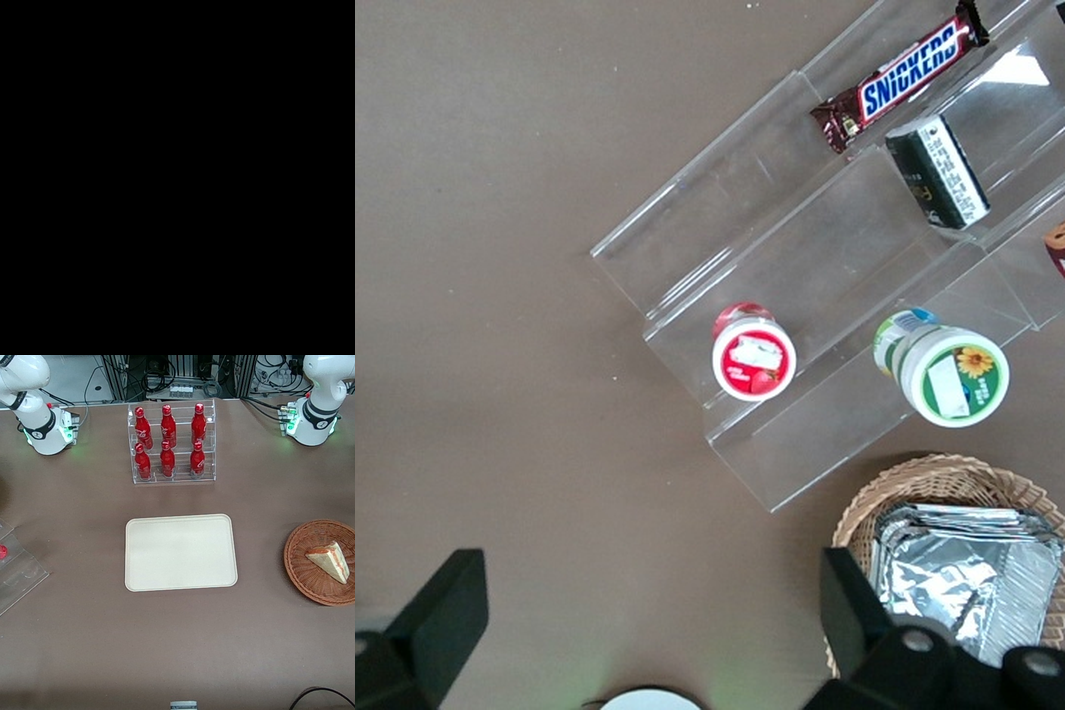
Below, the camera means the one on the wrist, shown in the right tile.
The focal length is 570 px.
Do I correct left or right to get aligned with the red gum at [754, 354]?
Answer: To grasp the red gum at [754, 354], the jaws have to slide right.
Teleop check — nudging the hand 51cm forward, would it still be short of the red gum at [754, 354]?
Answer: no
